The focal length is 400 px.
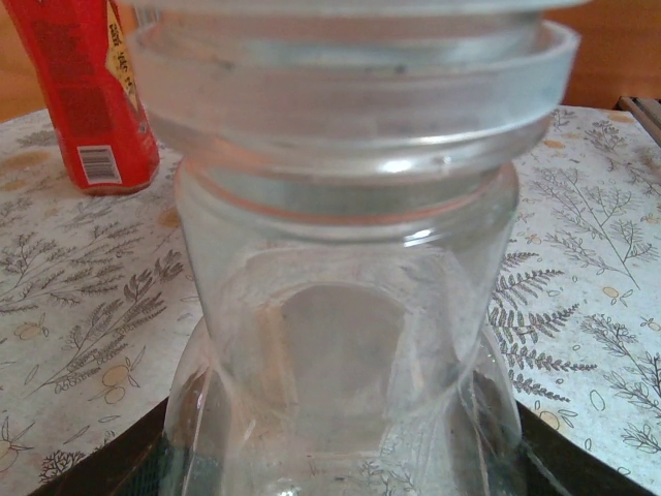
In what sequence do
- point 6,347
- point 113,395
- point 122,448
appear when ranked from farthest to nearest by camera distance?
point 6,347
point 113,395
point 122,448

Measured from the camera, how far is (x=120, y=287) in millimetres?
232

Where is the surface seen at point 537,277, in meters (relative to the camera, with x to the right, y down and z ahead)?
(0.123, 0.018, 0.240)

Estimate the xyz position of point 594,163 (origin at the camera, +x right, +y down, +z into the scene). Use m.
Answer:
(0.245, -0.078, 0.372)

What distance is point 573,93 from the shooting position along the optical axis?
0.552 metres

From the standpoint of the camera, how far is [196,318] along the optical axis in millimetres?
212

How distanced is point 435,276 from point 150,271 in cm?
17.1

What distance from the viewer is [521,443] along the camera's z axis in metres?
0.068

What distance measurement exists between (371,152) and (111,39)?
19.6cm

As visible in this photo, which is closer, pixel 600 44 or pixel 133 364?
pixel 133 364

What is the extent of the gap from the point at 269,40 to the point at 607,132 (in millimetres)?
381

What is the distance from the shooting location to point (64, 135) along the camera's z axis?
0.291 meters

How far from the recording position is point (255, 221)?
0.886 ft

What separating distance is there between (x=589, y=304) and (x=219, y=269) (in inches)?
8.31

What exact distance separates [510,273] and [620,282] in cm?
6.3

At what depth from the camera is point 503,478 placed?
0.228 ft

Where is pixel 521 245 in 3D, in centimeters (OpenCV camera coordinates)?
(12.6, -0.1, 26.6)

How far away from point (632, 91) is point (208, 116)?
565 mm

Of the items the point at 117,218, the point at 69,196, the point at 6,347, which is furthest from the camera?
the point at 69,196

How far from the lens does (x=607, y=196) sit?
0.320 meters

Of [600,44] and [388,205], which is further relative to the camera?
[600,44]

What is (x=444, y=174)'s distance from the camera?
1.080 feet

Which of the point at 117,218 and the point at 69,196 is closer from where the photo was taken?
the point at 117,218
